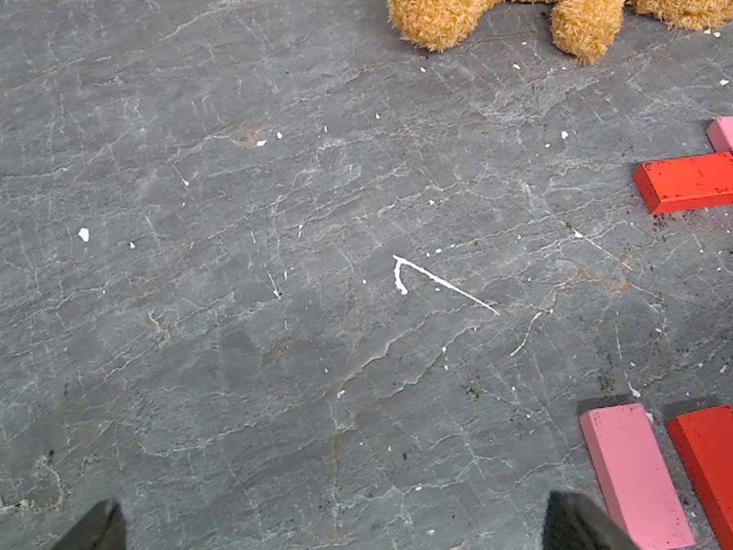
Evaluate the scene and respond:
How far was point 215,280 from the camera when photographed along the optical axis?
0.331m

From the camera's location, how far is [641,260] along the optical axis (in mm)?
344

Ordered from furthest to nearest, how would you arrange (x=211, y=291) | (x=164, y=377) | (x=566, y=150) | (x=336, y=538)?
(x=566, y=150) → (x=211, y=291) → (x=164, y=377) → (x=336, y=538)

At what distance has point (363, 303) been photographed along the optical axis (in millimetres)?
327

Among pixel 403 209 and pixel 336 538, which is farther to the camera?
pixel 403 209

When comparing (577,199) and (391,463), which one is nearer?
(391,463)

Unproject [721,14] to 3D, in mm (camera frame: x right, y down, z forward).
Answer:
(278, -192, 430)

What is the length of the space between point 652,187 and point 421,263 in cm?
15.3

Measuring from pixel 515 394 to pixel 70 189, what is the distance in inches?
12.11

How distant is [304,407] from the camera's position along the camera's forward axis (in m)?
0.300

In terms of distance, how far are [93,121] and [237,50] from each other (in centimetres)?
12.0

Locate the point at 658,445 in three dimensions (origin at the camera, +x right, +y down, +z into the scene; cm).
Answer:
(14.1, 7.6, 28.2)

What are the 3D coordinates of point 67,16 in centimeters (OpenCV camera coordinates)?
(-25.2, -20.4, 43.4)

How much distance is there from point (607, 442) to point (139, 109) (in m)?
0.360

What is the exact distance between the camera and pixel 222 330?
12.50 inches

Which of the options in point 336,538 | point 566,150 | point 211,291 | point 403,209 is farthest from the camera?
point 566,150

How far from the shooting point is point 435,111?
1.292 feet

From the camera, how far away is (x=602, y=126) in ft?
1.278

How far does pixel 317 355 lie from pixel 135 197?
0.530ft

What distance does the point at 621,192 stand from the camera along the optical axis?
1.199 feet

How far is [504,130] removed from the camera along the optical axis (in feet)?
1.269

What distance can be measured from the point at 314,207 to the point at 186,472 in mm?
164

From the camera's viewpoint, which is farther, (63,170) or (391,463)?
(63,170)
